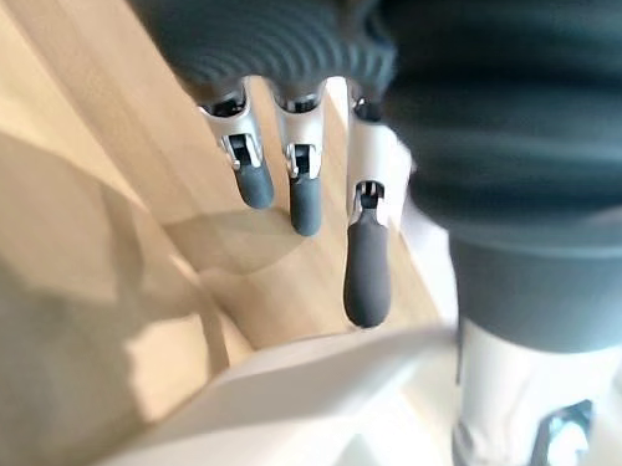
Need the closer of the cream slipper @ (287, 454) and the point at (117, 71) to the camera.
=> the cream slipper @ (287, 454)
